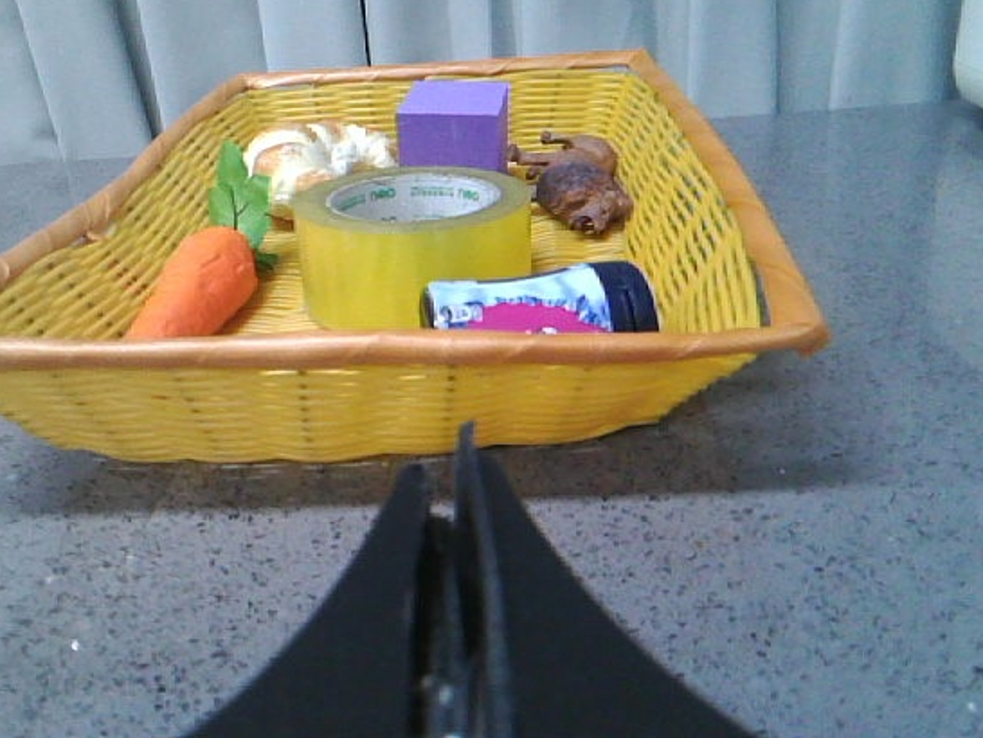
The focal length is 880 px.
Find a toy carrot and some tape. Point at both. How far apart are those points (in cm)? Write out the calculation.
Toy carrot: at (209, 278), depth: about 39.5 cm
Tape: at (377, 233), depth: about 36.5 cm
Gap in the image plane: about 7.8 cm
Depth gap = 39.5 - 36.5 = 3.0 cm
Total distance = sqrt(gap in the image plane^2 + depth gap^2) = sqrt(7.8^2 + 3.0^2) = 8.4 cm
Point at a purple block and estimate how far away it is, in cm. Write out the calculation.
Position in the image: (452, 121)
Edges: (398, 122), (506, 127)
Apparent span = sqrt((506 - 398)^2 + (127 - 122)^2) = 108 px
True span: about 6.2 cm
Distance from the camera = focal length * true span / apparent span = 880 * 6.2 / 108 = 50.5 cm
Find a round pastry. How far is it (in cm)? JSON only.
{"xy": [301, 153], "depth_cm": 51.0}
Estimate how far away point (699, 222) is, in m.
0.366
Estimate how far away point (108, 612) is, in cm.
25.5
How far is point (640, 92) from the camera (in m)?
0.545
